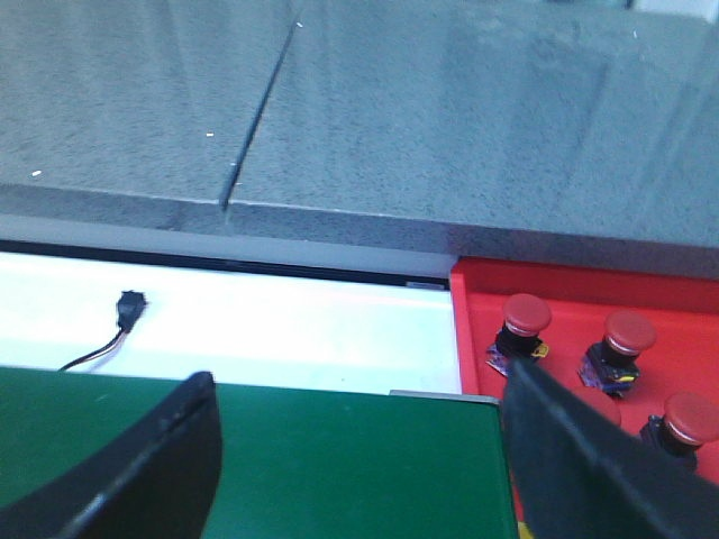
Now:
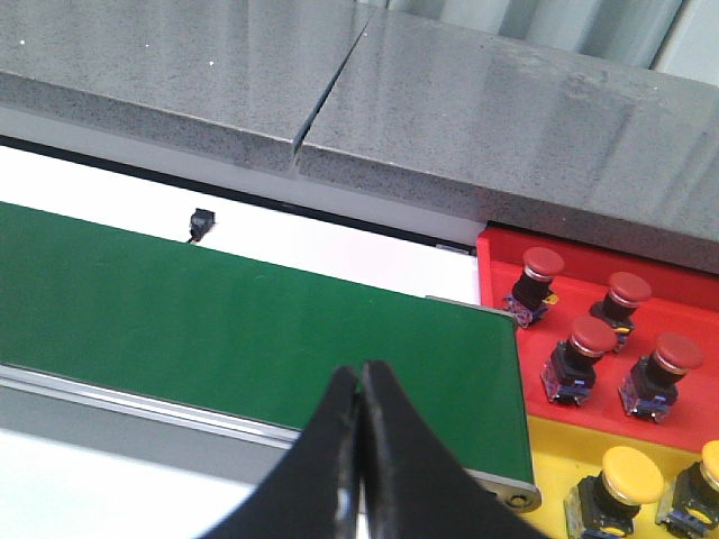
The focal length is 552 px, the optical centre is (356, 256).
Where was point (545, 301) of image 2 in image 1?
[534, 354]
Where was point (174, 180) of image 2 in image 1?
[98, 253]
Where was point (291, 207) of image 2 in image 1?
[236, 264]
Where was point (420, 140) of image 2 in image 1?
[370, 169]
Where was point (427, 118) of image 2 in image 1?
[376, 133]
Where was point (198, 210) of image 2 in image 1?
[124, 294]
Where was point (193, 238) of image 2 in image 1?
[122, 330]
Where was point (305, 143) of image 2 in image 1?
[232, 200]
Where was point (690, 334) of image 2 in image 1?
[702, 351]
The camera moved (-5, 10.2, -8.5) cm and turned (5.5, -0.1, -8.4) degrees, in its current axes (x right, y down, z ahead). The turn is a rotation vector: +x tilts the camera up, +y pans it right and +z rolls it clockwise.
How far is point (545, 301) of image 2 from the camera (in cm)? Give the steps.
In image 1: (534, 354)
Lens distortion: small
Without the rotation = (534, 354) rotated by (-5.5, 0.1, 8.4) degrees = (519, 436)
Shift in y = 436 − 301 = 135 px
Pixels from centre = 436 − 256 = 180 px
Depth = (focal length × move down − pixels from centre × move ahead) ÷ shift = (552 × 10.2 − 180 × (-8.5)) ÷ 135 = (5630.4 − (-1530)) ÷ 135 = 7160.4 ÷ 135 = 53.0 cm
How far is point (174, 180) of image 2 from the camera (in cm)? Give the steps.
In image 1: (98, 253)
Lens distortion: small
Without the rotation = (98, 253) rotated by (-5.5, 0.1, 8.4) degrees = (98, 268)
Shift in y = 268 − 180 = 88 px
Pixels from centre = 268 − 256 = 12 px
Depth = (focal length × move down − pixels from centre × move ahead) ÷ shift = (552 × 10.2 − 12 × (-8.5)) ÷ 88 = (5630.4 − (-102)) ÷ 88 = 5732.4 ÷ 88 = 65.1 cm
